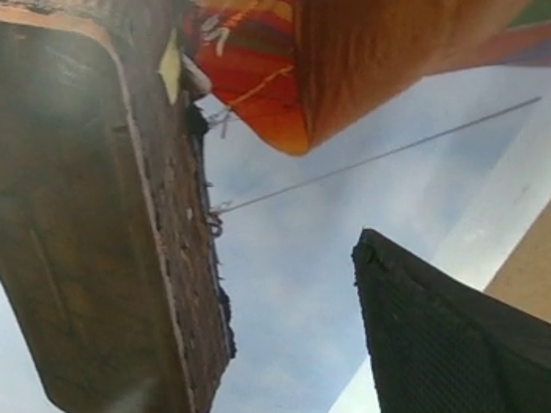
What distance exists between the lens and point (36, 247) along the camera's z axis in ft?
0.72

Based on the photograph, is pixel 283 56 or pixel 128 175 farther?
pixel 128 175

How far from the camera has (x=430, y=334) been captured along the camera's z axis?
10.5 centimetres

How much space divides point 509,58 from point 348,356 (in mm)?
102

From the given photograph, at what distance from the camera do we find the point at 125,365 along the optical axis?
0.779 feet

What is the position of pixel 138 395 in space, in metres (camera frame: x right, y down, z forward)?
(-0.050, 0.068, 0.242)

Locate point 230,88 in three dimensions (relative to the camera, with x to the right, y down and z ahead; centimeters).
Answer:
(-1.3, -3.3, 18.2)

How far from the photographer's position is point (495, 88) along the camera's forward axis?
0.564ft

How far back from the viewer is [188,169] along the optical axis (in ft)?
0.64

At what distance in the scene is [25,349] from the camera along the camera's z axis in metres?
0.24

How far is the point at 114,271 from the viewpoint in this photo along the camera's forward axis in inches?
8.62

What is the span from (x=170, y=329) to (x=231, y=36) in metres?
0.10

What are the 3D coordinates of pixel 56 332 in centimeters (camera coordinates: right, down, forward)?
(-7.9, 4.5, 23.6)

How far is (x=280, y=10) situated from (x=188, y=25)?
2.5cm

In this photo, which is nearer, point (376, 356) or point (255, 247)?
point (376, 356)

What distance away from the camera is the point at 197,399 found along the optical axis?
0.784 feet

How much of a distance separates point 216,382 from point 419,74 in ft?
0.41

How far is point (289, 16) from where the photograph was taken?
6.72 inches

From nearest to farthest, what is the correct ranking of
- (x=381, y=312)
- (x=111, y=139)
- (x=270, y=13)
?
(x=381, y=312), (x=270, y=13), (x=111, y=139)

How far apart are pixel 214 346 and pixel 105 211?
0.06 meters

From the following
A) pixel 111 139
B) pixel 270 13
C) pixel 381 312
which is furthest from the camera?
pixel 111 139

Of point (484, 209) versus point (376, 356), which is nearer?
point (376, 356)

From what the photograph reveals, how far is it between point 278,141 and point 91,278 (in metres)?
0.08
